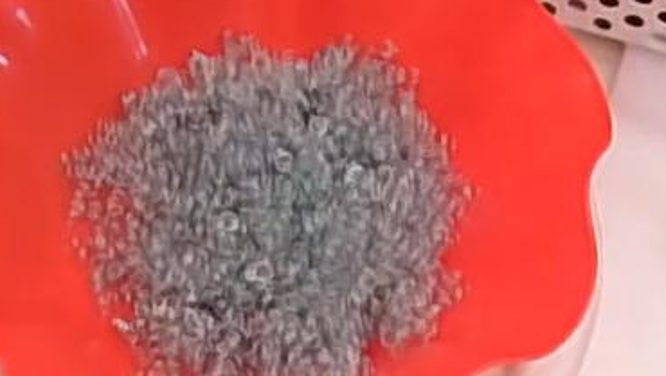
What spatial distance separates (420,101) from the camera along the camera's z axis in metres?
0.405

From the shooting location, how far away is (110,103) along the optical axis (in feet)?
1.333

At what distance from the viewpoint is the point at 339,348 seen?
341 mm

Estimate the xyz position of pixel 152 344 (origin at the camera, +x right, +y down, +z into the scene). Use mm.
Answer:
(-62, 54, 355)

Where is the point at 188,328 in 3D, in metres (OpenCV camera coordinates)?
(-0.050, 0.048, 0.354)

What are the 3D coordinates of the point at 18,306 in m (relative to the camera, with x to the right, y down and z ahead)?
(-0.098, 0.037, 0.320)

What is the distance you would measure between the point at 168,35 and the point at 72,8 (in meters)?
0.041

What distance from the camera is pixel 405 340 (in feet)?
1.149

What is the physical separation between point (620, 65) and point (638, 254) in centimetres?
8.9

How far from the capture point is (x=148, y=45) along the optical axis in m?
0.406

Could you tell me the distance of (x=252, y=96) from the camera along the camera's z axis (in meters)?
0.395

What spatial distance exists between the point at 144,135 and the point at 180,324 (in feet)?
0.261

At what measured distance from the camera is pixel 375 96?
403 millimetres

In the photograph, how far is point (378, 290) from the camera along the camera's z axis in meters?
0.354

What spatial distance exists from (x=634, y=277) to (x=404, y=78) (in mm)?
113

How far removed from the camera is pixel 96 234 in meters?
0.382

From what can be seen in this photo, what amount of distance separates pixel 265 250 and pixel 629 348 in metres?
0.132
